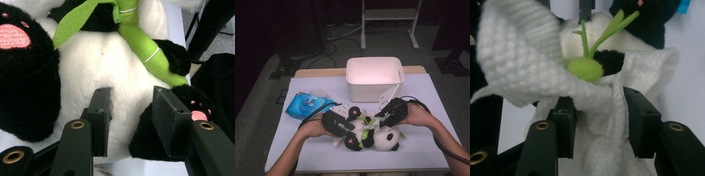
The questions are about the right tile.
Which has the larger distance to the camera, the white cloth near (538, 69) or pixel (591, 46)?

That would be pixel (591, 46).

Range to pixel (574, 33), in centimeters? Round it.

About 13 cm from the camera.

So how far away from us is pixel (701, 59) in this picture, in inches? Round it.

10 in, roughly.

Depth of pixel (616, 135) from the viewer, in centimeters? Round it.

Around 8 cm.

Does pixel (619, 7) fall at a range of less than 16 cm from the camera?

Yep.

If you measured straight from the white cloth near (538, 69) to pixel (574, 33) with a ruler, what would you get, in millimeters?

It comes to 68 mm.

